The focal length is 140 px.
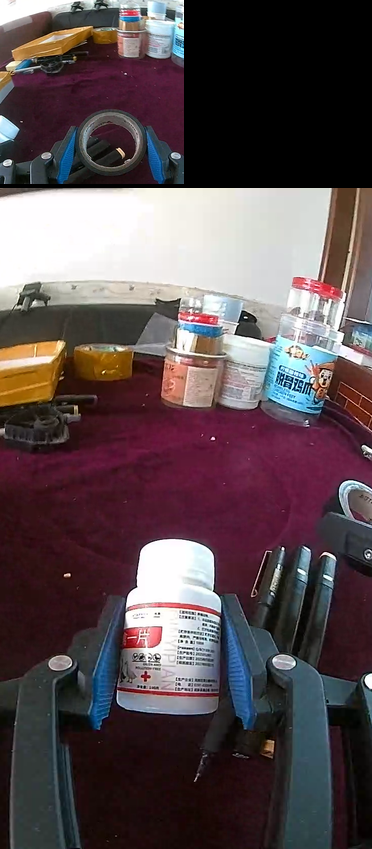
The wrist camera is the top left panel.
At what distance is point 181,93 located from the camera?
22.6cm

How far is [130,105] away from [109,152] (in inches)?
3.70

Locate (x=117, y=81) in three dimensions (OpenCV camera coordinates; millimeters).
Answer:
(53, -23, 285)

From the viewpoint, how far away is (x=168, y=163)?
0.210ft

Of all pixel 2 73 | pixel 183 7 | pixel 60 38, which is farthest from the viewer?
pixel 60 38

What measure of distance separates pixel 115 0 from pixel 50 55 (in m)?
1.41

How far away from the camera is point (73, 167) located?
13.6cm

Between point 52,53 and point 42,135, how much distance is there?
26.5 cm

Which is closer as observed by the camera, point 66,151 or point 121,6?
point 66,151

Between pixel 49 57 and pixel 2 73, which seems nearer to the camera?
pixel 2 73

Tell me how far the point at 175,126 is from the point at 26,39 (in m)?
1.65

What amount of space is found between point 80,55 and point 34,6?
1.98m

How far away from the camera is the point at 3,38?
111.3cm

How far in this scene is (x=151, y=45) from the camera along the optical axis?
1.136 ft

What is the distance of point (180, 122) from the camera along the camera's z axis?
17.4 cm

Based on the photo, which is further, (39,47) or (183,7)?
(39,47)

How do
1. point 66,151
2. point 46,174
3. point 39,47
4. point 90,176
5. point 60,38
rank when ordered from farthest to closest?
point 60,38, point 39,47, point 90,176, point 66,151, point 46,174

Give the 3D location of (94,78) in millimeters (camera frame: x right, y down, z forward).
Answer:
(6, -28, 302)

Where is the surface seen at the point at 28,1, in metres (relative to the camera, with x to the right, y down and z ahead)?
(-1.068, -1.427, 1.675)

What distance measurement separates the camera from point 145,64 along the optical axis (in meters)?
0.33

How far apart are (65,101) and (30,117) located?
72mm

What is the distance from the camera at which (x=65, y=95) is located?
0.27 metres

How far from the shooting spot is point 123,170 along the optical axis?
3.49 inches
